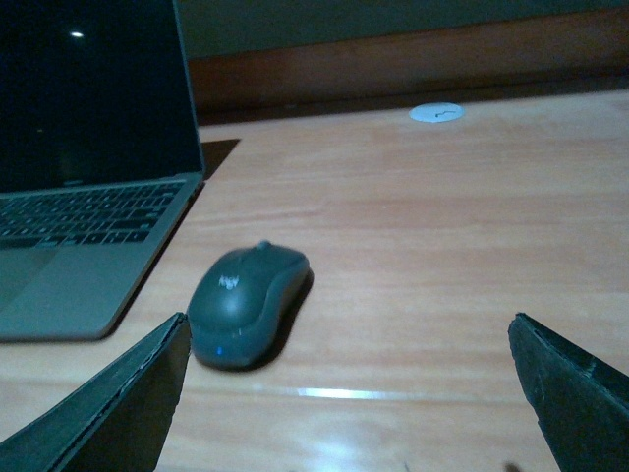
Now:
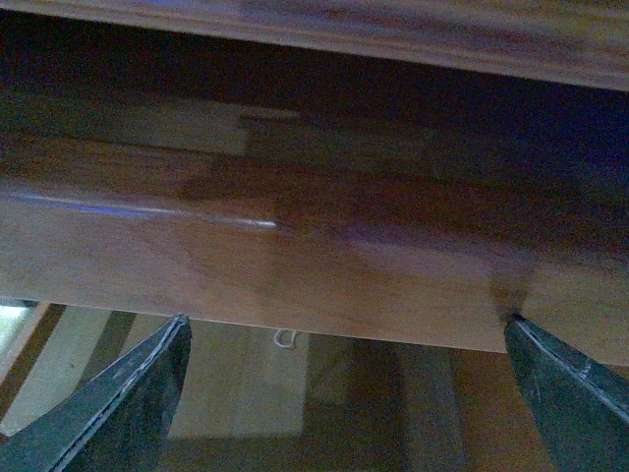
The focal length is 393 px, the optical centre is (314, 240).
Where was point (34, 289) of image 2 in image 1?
out of view
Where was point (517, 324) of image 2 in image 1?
on the gripper
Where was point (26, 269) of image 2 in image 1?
out of view
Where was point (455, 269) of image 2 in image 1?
out of view
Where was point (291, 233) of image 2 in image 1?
out of view
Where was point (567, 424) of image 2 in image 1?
on the gripper
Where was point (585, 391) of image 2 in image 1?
on the gripper
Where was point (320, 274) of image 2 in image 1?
out of view
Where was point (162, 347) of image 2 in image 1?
on the gripper
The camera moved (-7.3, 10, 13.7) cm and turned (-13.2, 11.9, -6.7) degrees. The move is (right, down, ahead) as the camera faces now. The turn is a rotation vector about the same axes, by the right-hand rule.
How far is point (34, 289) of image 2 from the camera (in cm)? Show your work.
Match in image 1: out of view, so can't triangulate
Depth by eye ~ 11.1 cm
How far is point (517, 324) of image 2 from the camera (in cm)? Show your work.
Match in image 1: it moves with the camera, so can't triangulate
Depth by eye ~ 9.9 cm
